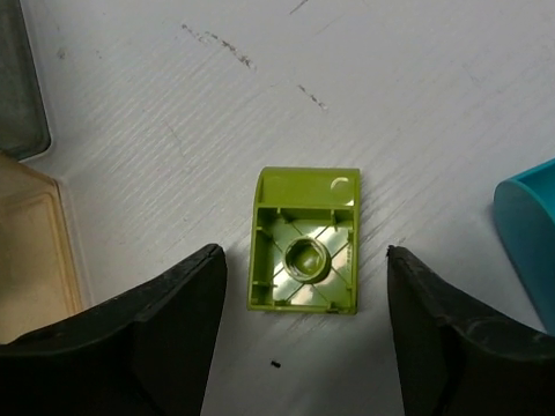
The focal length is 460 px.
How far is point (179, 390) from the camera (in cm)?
10.3
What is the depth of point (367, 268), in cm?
15.3
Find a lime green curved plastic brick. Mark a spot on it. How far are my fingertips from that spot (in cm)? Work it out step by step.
Where the fingertips would meet: at (304, 256), depth ~ 14.9 cm
Lime green curved plastic brick: at (308, 207), depth ~ 13.8 cm
Ahead = object depth - fingertip depth = 13.8 - 14.9 = -1.1 cm
Right of the fingertips ~ 0.1 cm
Down from the fingertips ~ -1.6 cm
Distance = sqrt(ahead**2 + right**2 + down**2) = sqrt((-1.1)**2 + 0.1**2 + (-1.6)**2) = 1.9 cm
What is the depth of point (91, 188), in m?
0.166
